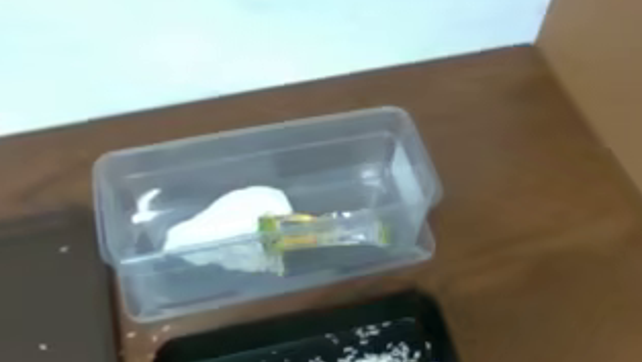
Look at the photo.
Calculate the distance from the surface at x=7, y=346 to the surface at x=575, y=230. Answer in a sentence. -> The distance of the surface at x=7, y=346 from the surface at x=575, y=230 is about 598 mm.
Calculate the distance from the surface at x=358, y=148 to the surface at x=589, y=320. Answer in a sentence. -> The distance of the surface at x=358, y=148 from the surface at x=589, y=320 is about 309 mm.
Calculate the distance from the surface at x=620, y=283 to the surface at x=217, y=170. Answer in a sentence. -> The distance of the surface at x=620, y=283 from the surface at x=217, y=170 is about 444 mm.
